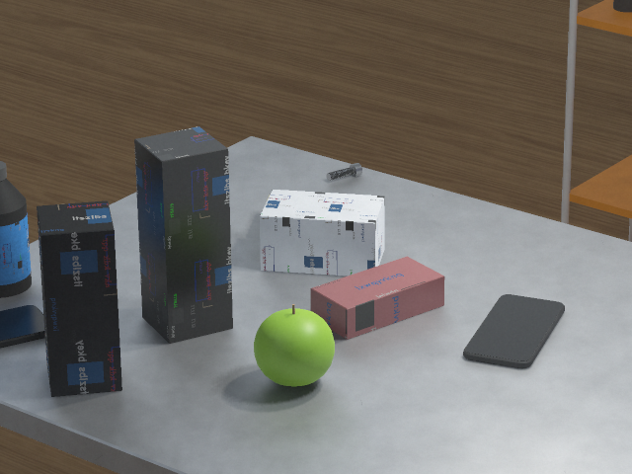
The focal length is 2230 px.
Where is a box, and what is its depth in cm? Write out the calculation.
Position in the image: (80, 297)
Endpoints: (74, 203), (86, 393)
Span in pixels = √((86 - 74)² + (393 - 203)²) = 190 px
True span ≈ 18.7 cm
Depth = focal length × true span / span in pixels = 2230 × 18.7 / 190 = 219.5 cm
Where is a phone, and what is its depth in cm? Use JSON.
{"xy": [514, 331], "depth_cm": 229.6}
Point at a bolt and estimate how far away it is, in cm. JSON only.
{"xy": [346, 172], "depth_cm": 268.1}
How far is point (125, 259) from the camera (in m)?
2.484
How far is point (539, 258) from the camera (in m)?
2.477
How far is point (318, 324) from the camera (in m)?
2.184
